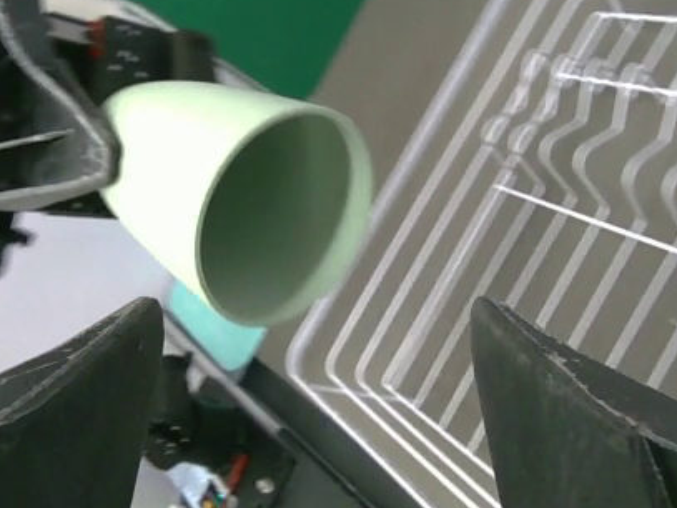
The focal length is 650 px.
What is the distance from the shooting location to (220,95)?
218mm

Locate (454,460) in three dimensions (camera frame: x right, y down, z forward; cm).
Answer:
(8.8, 15.6, 50.3)

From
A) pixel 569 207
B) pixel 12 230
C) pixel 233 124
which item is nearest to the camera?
pixel 233 124

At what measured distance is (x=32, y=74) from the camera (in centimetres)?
24.9

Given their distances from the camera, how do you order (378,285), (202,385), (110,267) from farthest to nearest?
(110,267) → (202,385) → (378,285)

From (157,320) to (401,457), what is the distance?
1.429 ft

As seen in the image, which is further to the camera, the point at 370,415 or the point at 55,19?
the point at 370,415

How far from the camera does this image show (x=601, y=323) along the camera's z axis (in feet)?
1.493

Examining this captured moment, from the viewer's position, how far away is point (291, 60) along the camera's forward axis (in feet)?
2.751

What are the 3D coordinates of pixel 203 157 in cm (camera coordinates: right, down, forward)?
(-4.0, -2.9, 19.3)

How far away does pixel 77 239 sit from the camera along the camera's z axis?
0.858 meters

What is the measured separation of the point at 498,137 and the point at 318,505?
36.5cm

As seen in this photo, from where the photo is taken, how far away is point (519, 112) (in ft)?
1.920

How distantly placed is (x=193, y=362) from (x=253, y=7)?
0.446 metres

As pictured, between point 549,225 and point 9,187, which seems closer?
point 9,187

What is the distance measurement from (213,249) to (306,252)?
0.119 ft

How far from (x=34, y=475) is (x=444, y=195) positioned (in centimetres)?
55.8

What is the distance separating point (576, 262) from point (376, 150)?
295mm

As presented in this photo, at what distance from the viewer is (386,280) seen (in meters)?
0.628

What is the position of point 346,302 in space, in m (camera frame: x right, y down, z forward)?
(0.008, 0.048, 0.656)

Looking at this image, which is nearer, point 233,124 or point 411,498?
point 233,124

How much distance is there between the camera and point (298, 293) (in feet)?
0.761

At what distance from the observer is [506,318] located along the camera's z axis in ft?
0.414
